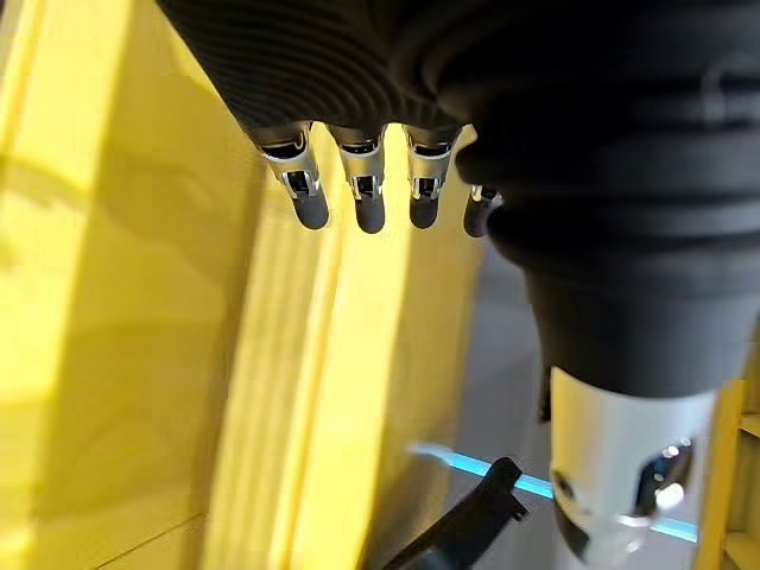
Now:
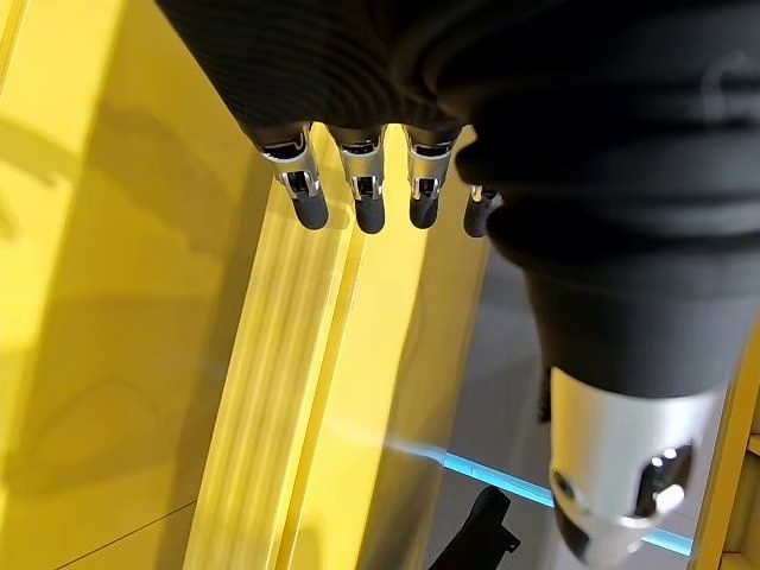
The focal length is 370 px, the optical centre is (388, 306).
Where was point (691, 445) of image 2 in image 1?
on the gripper
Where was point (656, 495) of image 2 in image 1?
on the gripper
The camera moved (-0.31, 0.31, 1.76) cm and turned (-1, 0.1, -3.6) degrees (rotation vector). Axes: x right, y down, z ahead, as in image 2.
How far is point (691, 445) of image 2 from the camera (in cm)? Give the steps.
In image 1: it moves with the camera, so can't triangulate
Depth ~ 6.2 cm
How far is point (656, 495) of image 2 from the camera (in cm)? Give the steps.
In image 1: it moves with the camera, so can't triangulate
Depth ~ 6.5 cm
